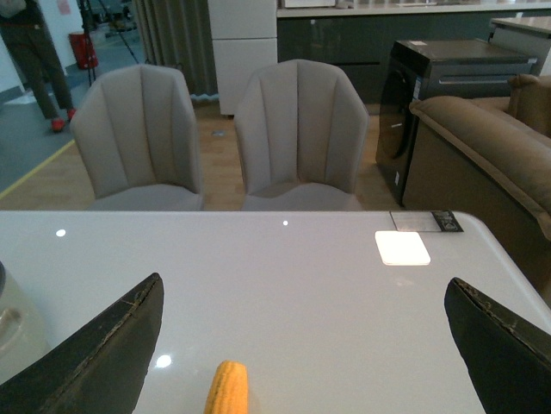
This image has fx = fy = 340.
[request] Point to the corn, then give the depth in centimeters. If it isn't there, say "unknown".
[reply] (227, 388), 36.9 cm
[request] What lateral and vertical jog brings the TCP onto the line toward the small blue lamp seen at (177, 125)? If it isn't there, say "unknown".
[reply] unknown
